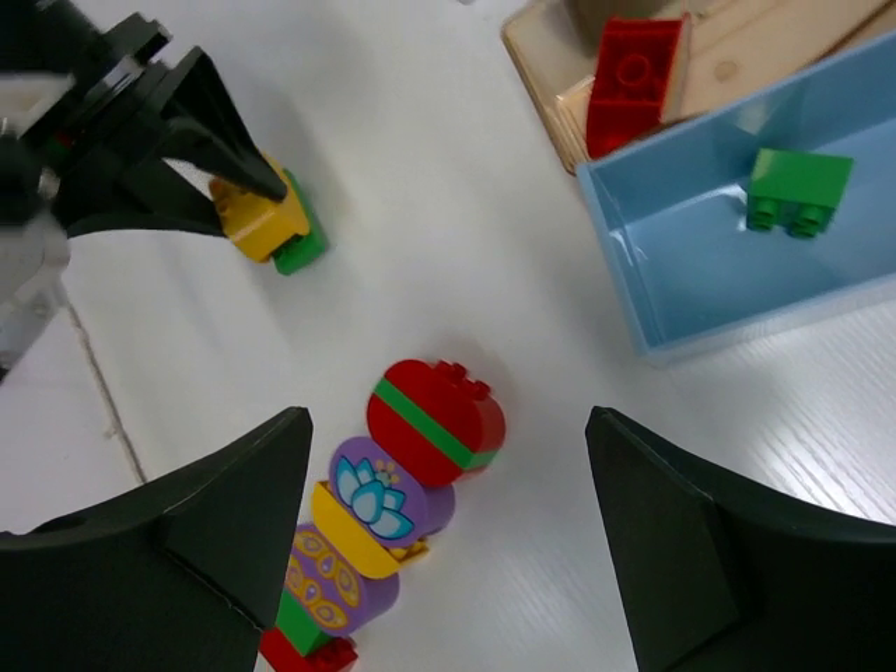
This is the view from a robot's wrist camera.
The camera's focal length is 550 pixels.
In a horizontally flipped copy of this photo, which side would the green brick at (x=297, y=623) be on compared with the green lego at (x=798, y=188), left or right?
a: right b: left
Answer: a
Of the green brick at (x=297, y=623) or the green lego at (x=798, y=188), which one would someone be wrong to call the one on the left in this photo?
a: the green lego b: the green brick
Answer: a
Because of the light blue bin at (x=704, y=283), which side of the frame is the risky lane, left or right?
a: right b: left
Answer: a
